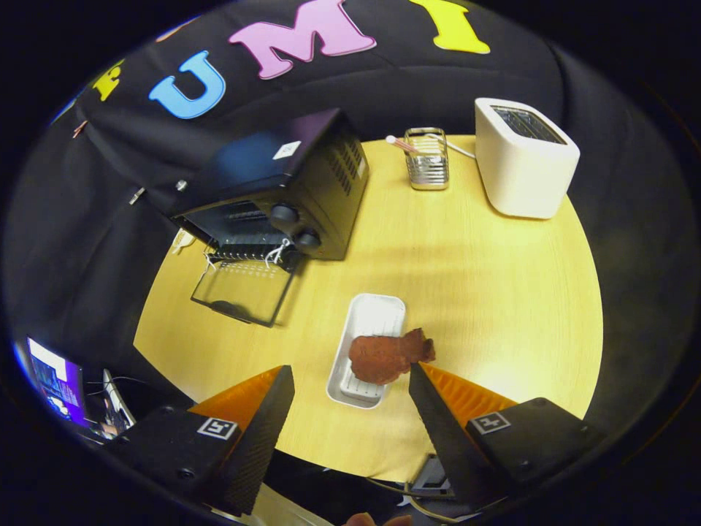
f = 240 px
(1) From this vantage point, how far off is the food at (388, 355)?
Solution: 235 mm, roughly.
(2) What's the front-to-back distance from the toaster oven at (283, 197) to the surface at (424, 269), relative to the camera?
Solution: Approximately 79 mm.
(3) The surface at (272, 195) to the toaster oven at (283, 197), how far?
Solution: Straight line: 14 mm.
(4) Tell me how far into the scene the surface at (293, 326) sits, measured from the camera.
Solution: I'd estimate 369 mm.
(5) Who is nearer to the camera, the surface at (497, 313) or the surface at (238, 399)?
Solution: It's the surface at (238, 399).
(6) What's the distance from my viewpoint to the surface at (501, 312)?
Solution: 264 mm.
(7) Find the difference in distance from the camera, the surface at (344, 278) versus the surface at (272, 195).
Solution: The surface at (344, 278) is farther by 122 mm.
